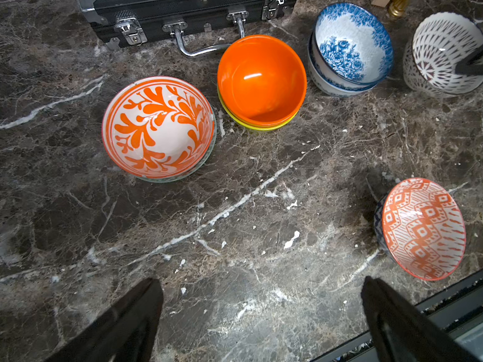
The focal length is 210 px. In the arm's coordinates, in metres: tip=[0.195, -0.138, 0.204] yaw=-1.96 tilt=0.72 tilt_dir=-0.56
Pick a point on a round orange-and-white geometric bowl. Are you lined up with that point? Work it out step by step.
Round orange-and-white geometric bowl: pixel (159, 116)
Where the gripper would land, going straight down: (240, 245)
Offset right in the picture: about -0.107 m
Offset up in the picture: about 0.150 m
Picture right, in the arm's axes = (cos(yaw), sin(yaw)) = (cos(-1.96), sin(-1.96)) = (-0.379, -0.925)
Picture up, in the arm's axes = (-sin(yaw), cos(yaw)) = (0.925, -0.379)
Move = offset right * picture right + offset up * picture up = -0.107 * (-0.379, -0.925) + 0.150 * (0.925, -0.379) = (0.179, 0.042) m
Goal = tip + move = (0.195, -0.138) + (0.179, 0.042) = (0.374, -0.096) m
Distance to move = sqrt(0.179^2 + 0.042^2) = 0.184 m
Lined up (within 0.02 m)? 0.184 >= 0.02, so no
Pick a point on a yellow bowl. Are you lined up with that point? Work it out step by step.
Yellow bowl: pixel (247, 125)
Where the gripper would land, going straight down: (240, 245)
Offset right in the picture: about 0.003 m
Offset up in the picture: about 0.135 m
Picture right, in the arm's axes = (cos(yaw), sin(yaw)) = (cos(-1.96), sin(-1.96)) = (-0.379, -0.925)
Picture up, in the arm's axes = (-sin(yaw), cos(yaw)) = (0.925, -0.379)
Move = offset right * picture right + offset up * picture up = 0.003 * (-0.379, -0.925) + 0.135 * (0.925, -0.379) = (0.124, -0.054) m
Goal = tip + move = (0.195, -0.138) + (0.124, -0.054) = (0.319, -0.192) m
Distance to move = sqrt(0.124^2 + (-0.054)^2) = 0.135 m
Lined up (within 0.02 m)? 0.135 >= 0.02, so no
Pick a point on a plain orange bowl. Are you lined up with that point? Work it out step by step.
Plain orange bowl: pixel (261, 74)
Where the gripper would land, going straight down: (240, 245)
Offset right in the picture: about 0.023 m
Offset up in the picture: about 0.215 m
Picture right, in the arm's axes = (cos(yaw), sin(yaw)) = (cos(-1.96), sin(-1.96)) = (-0.379, -0.925)
Picture up, in the arm's axes = (-sin(yaw), cos(yaw)) = (0.925, -0.379)
Move = offset right * picture right + offset up * picture up = 0.023 * (-0.379, -0.925) + 0.215 * (0.925, -0.379) = (0.190, -0.103) m
Goal = tip + move = (0.195, -0.138) + (0.190, -0.103) = (0.385, -0.241) m
Distance to move = sqrt(0.190^2 + (-0.103)^2) = 0.216 m
Lined up (within 0.02 m)? 0.216 >= 0.02, so no
